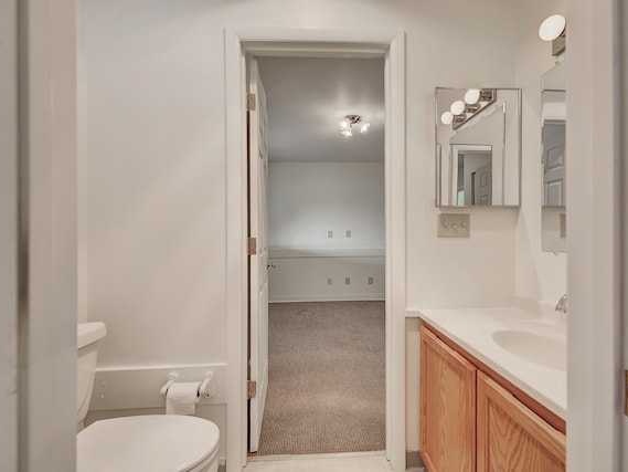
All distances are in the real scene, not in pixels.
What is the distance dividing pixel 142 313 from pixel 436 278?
1.42 meters

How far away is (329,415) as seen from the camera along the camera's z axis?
1976mm

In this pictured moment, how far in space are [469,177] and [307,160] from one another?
12.4 feet

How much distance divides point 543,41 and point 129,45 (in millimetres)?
1873

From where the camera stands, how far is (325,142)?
4060 mm

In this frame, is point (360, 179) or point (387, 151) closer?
point (387, 151)

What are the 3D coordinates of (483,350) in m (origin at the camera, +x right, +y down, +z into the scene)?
(0.54, 0.36, 0.96)

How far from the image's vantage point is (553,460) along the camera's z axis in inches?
26.9

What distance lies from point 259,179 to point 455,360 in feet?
4.16

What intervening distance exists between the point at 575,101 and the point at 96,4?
1918 millimetres

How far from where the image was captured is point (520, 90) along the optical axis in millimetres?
1493

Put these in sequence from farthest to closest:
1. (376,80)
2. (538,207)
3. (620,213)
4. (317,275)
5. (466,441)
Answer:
1. (317,275)
2. (376,80)
3. (538,207)
4. (466,441)
5. (620,213)

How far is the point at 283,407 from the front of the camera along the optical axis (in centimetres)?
207

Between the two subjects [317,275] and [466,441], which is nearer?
[466,441]

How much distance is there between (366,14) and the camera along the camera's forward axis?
149 cm

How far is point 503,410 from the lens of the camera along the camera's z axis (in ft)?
2.83

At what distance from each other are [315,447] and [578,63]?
193cm

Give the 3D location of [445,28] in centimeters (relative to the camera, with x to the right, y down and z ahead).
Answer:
(65, -102, 151)

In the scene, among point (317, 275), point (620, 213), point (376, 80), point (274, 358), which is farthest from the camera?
point (317, 275)

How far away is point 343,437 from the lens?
1767mm

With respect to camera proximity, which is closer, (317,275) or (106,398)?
(106,398)

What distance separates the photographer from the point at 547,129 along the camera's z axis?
1321mm

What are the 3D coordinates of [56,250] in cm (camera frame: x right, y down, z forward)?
(-30, 2, 38)
